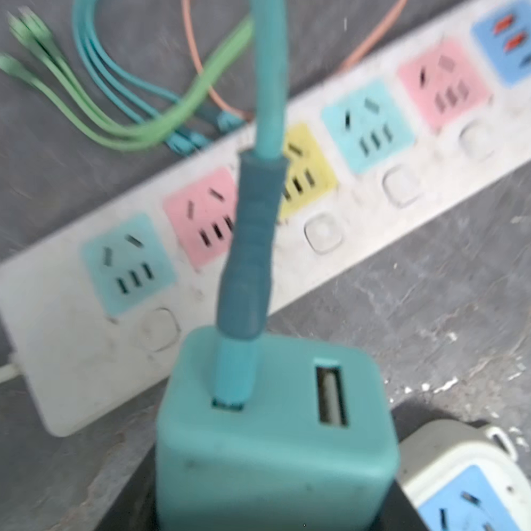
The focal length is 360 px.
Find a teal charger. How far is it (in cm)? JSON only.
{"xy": [273, 477], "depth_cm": 5.8}
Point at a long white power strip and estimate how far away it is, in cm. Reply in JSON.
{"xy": [497, 80], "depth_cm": 17.0}
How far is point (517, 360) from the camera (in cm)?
18.2
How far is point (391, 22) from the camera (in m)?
0.207
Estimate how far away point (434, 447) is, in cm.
15.8
